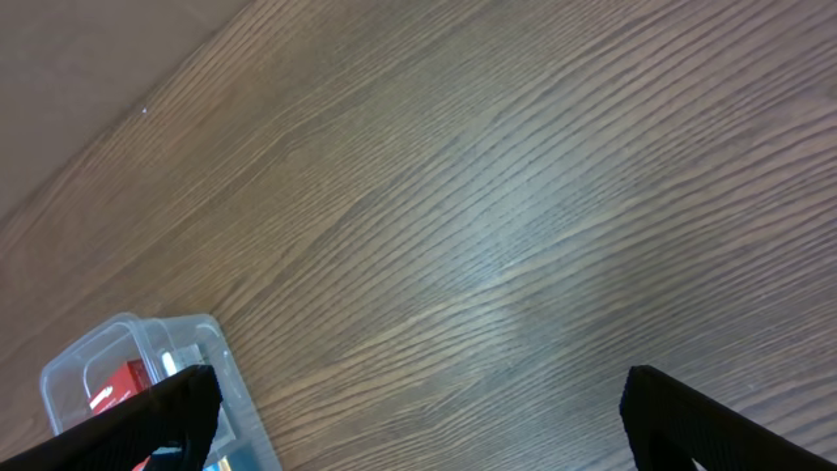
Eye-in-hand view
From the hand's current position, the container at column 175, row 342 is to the left.
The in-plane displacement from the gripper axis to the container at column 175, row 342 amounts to 8.7 inches left and 7.1 inches down.
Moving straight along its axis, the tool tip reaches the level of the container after 9.4 inches.
